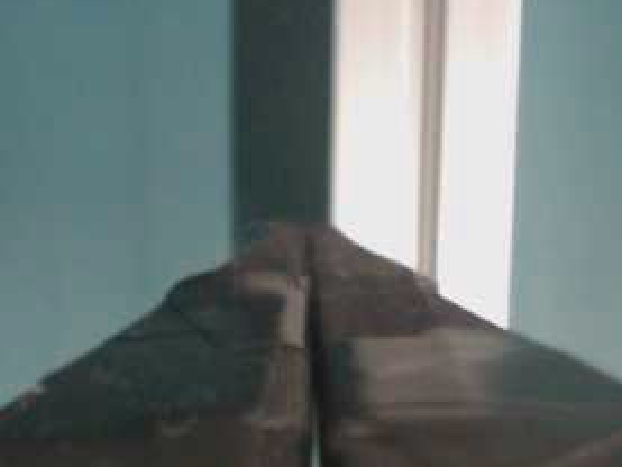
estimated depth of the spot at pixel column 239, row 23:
27 centimetres
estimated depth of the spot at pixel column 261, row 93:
27 centimetres
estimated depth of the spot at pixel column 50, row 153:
28 centimetres
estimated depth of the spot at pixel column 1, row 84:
28 centimetres
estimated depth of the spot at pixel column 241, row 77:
27 centimetres
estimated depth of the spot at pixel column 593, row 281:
28 centimetres
